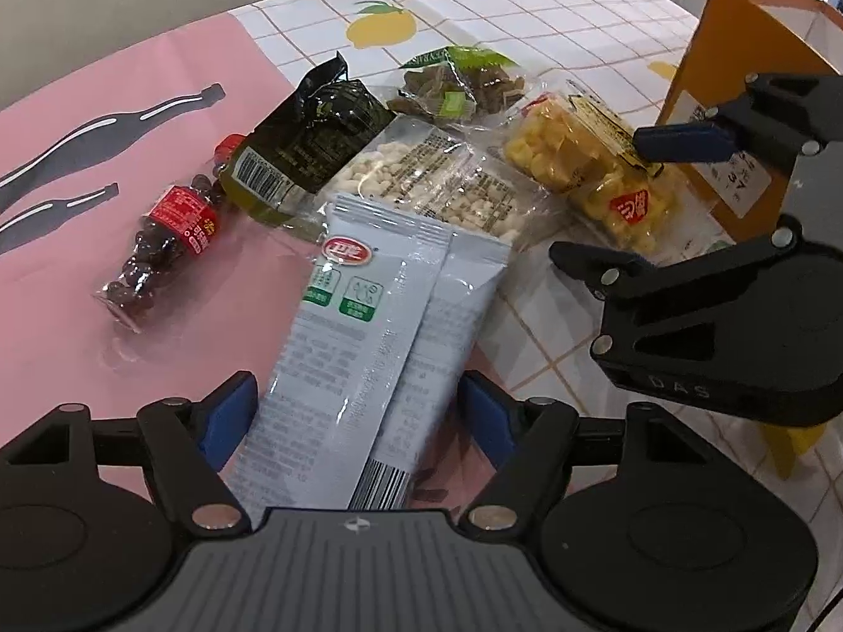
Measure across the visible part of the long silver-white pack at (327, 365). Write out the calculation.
Actual size ≈ 3.8 cm
Edges: (283, 348), (393, 391)
Apparent size = √((393 − 283)² + (391 − 348)²) = 118 px
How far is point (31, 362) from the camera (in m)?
0.170
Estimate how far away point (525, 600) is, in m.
0.043
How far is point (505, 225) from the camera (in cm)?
17.9
